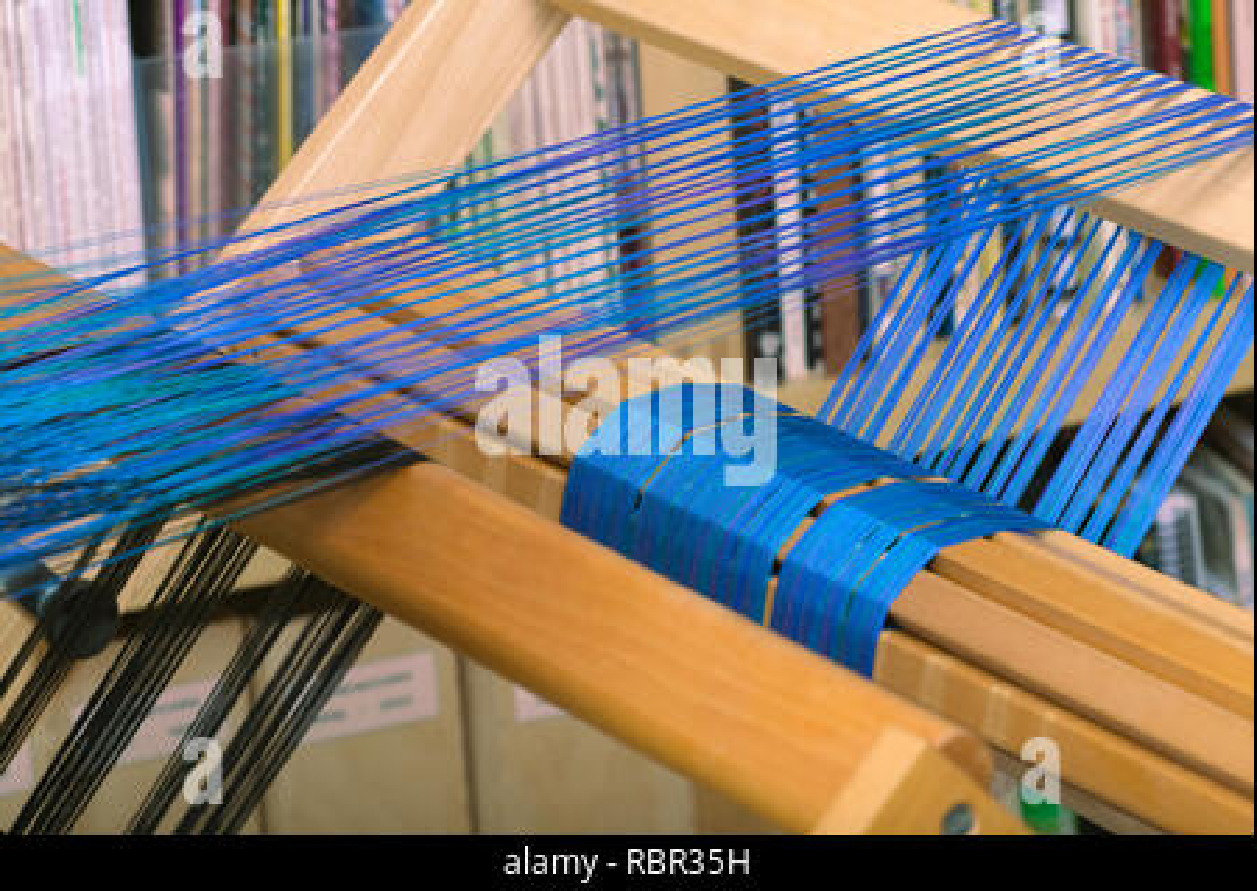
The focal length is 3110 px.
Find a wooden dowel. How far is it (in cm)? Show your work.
Pixel: (604, 638)
Endpoints: (275, 509), (979, 777)
Size in pixels = sqrt((979 - 275)^2 + (777 - 509)^2) = 753 px
Actual size ≈ 36.0 cm
Distance from the camera = focal length * actual size / size in pixels = 3110 * 36.0 / 753 = 148.7 cm
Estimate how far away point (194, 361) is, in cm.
173.9
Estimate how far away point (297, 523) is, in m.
1.679
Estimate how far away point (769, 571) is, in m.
1.615
